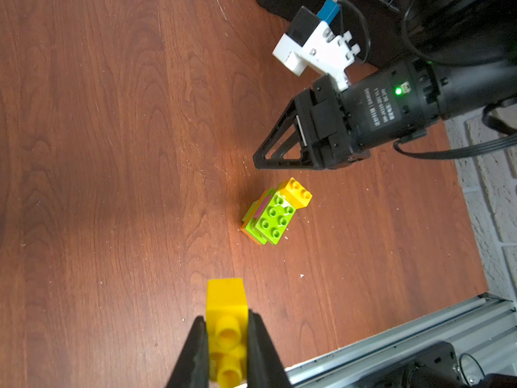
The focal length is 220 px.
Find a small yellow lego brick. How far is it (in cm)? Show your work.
Position in the image: (291, 190)
Endpoints: (283, 182), (307, 205)
Apparent span = √((307 − 283)² + (205 − 182)²) = 33 px
Real span ≈ 3.9 cm
Depth = focal length × real span / apparent span = 220 × 3.9 / 33 = 26.0 cm
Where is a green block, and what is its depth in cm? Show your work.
Position in the image: (276, 216)
Endpoints: (263, 235), (285, 199)
Apparent span = √((285 − 263)² + (235 − 199)²) = 42 px
Real span ≈ 5.0 cm
Depth = focal length × real span / apparent span = 220 × 5.0 / 42 = 26.2 cm
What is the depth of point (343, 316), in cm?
33.7
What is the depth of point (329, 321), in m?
0.329
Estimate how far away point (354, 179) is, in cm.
38.7
